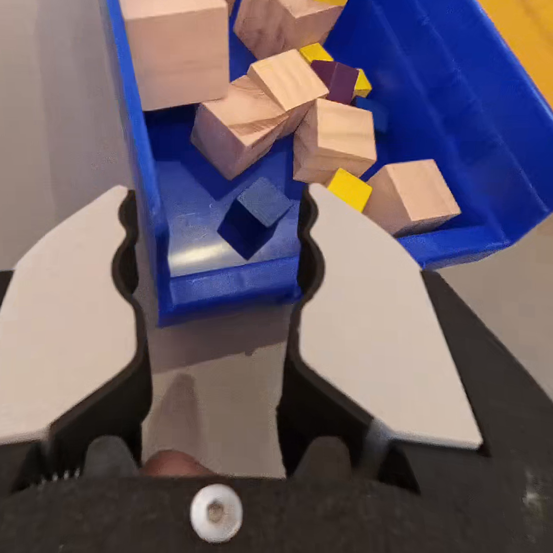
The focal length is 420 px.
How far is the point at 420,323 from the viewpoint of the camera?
0.085 meters

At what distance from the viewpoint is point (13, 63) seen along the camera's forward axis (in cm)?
23.3

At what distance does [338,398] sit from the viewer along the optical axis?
7.1 cm

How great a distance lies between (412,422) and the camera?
0.069 metres

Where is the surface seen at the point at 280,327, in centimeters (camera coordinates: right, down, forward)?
(0.0, 2.6, 24.4)

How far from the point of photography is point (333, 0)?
27.2cm

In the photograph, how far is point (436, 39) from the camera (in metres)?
0.262

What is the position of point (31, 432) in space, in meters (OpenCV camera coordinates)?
(-0.036, 0.022, 0.061)

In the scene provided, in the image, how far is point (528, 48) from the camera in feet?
1.241

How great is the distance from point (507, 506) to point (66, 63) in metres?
0.301

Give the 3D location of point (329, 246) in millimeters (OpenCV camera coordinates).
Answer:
(11, -8, 100)

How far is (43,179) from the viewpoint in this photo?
0.218 meters

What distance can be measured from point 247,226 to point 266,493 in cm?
19.4

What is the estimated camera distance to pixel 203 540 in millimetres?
51
